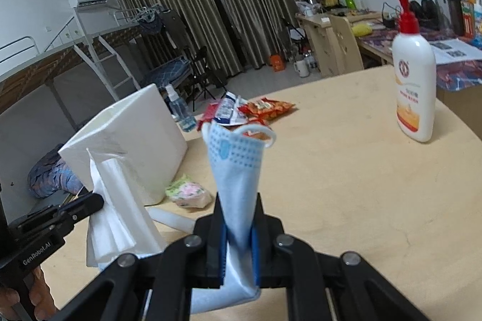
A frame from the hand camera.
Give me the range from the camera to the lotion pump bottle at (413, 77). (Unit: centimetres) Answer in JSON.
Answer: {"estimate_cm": 18.9}
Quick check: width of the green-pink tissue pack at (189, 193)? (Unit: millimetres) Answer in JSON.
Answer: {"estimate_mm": 42}
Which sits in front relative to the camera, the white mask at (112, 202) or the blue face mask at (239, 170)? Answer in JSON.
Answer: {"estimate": "blue face mask"}
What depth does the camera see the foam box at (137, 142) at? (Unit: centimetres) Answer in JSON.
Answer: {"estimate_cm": 32.1}
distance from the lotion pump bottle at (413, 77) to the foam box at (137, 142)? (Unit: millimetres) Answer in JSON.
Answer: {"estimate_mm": 399}
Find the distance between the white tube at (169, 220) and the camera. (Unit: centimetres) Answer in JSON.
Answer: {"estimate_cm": 29.4}
